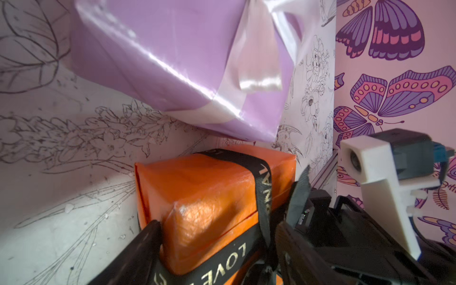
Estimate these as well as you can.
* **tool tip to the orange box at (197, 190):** 1.1 inches.
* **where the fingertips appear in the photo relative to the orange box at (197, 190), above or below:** Below.
